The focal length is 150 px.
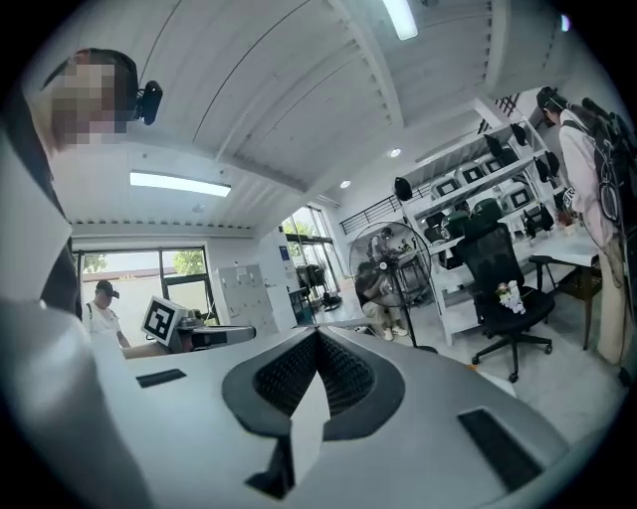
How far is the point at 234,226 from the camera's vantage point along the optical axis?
3.382m

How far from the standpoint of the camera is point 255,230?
3864 mm

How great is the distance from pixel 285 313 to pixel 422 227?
3225 millimetres

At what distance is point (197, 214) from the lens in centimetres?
239.7

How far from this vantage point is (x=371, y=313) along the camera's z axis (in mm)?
1956

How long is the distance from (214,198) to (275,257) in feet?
7.841

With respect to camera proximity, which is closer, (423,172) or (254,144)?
(423,172)

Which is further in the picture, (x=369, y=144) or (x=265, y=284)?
(x=265, y=284)

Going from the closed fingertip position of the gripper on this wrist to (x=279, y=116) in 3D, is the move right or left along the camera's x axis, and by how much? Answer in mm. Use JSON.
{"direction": "left", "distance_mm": 406}

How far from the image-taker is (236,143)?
1.446 m

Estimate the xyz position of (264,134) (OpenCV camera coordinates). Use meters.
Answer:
(-0.626, -1.451, 1.483)

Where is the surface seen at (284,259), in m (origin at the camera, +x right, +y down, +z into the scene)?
(-0.972, 0.174, 4.522)

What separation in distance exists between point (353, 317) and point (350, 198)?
634.8cm

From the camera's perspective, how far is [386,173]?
614.3 centimetres

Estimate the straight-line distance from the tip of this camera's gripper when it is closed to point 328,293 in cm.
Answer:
472.7

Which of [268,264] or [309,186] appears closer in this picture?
[309,186]

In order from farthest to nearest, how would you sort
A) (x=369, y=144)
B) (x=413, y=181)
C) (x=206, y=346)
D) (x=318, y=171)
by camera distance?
(x=318, y=171)
(x=369, y=144)
(x=413, y=181)
(x=206, y=346)

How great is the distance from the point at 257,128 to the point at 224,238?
265.1 centimetres

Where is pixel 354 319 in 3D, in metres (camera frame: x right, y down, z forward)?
(0.666, 1.123, 2.416)

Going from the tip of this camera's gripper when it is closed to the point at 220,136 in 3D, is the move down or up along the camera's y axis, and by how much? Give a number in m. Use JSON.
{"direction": "up", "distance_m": 1.377}

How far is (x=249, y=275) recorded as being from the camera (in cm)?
295.9

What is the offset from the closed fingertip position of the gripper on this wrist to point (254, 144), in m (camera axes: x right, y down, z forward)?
(-0.768, -1.436, 1.460)

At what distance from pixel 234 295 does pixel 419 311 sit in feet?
10.103

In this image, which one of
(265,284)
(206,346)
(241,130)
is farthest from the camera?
(265,284)

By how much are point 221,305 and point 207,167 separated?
2.341m

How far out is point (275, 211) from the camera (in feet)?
10.797

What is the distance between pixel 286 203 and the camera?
3.073 meters
